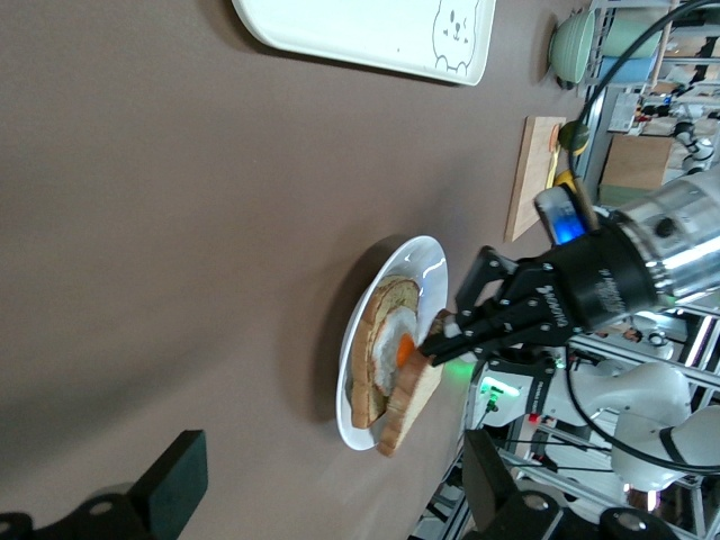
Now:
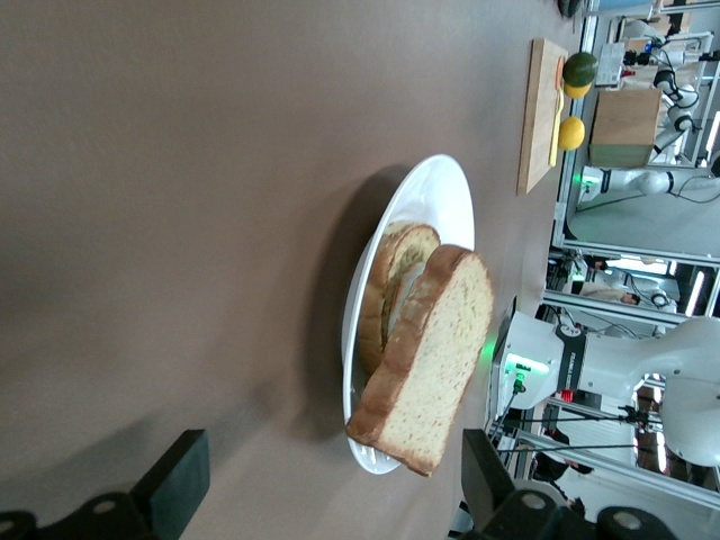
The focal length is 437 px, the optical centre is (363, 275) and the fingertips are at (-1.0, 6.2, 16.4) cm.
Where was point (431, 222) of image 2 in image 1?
[413, 278]
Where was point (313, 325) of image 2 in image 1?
[322, 344]
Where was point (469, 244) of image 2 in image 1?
[443, 299]
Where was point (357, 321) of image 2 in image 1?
[351, 343]
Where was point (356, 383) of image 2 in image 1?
[346, 385]
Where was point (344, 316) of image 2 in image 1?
[343, 339]
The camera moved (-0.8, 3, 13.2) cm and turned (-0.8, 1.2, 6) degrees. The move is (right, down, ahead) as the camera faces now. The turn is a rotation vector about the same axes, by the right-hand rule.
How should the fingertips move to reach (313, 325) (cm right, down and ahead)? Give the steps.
Same point in image 1: (322, 344)
Lens distortion: small
Without the rotation = (322, 344) rotated by (0.8, -1.2, -6) degrees = (320, 342)
Parallax in y = 342 - 325 = 17 px
Pixels from centre = 342 - 275 = 67 px
Depth = (focal length * move down - pixels from centre * move ahead) / parallax = (437 * 3 - 67 * 13.2) / 17 = (1311 - 884.4) / 17 = 426.6 / 17 = 25.1 cm
Right of the camera = (x - centre x) * depth / focal length = (313 - 363) * 25.1 / 437 = -2.9 cm
Down from the camera = (y - centre y) * depth / focal length = (325 - 275) * 25.1 / 437 = 2.9 cm
Offset = (right, down, depth) - fingertips = (-2.9, 2.9, 25.1) - (-1.0, 6.2, 16.4) = (-1.9, -3.3, 8.7) cm
Would closing now pinch that exact spot? no
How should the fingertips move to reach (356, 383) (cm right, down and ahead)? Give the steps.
Same point in image 1: (346, 385)
Lens distortion: small
Without the rotation = (346, 385) rotated by (0.8, -1.2, -6) degrees = (348, 380)
Parallax in x = 348 - 356 = -8 px, too small to triangulate
Estimated depth ≈ 28.0 cm
Right of the camera = (x - centre x) * depth / focal length = (356 - 363) * 28.0 / 437 = -0.4 cm
Down from the camera = (y - centre y) * depth / focal length = (383 - 275) * 28.0 / 437 = 6.9 cm
Offset = (right, down, depth) - fingertips = (-0.4, 6.9, 28.0) - (-1.0, 6.2, 16.4) = (0.6, 0.7, 11.6) cm
Would closing now pinch that exact spot? no
